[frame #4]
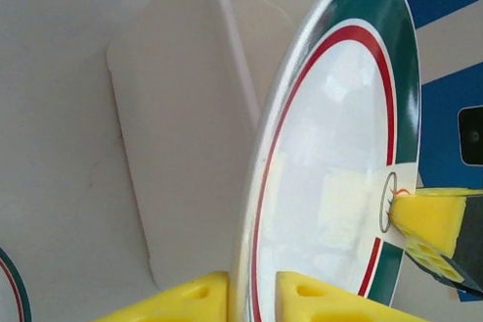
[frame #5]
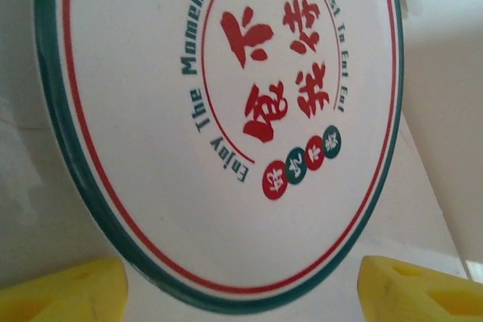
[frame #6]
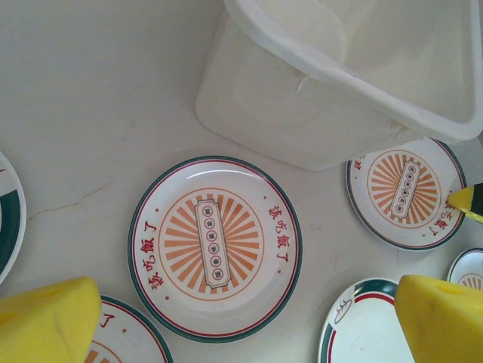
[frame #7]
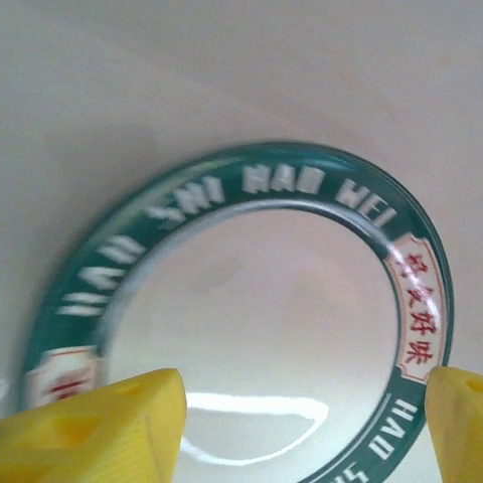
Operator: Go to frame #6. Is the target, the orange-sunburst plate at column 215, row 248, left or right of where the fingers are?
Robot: left
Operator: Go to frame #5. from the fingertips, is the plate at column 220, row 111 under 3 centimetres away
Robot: no
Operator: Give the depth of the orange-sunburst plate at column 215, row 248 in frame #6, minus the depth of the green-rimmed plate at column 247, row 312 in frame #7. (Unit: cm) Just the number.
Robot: 14.2
